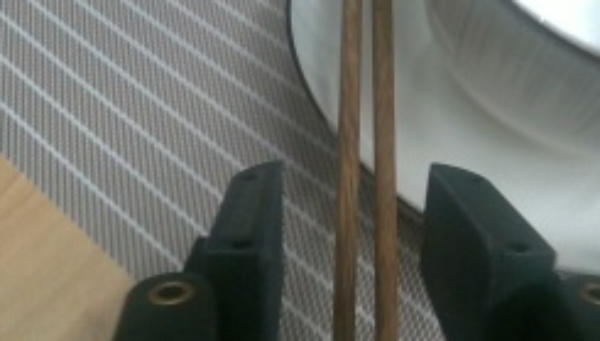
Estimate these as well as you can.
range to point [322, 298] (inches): 6.3
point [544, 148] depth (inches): 7.1
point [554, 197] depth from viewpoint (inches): 6.8
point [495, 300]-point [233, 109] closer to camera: point [495, 300]
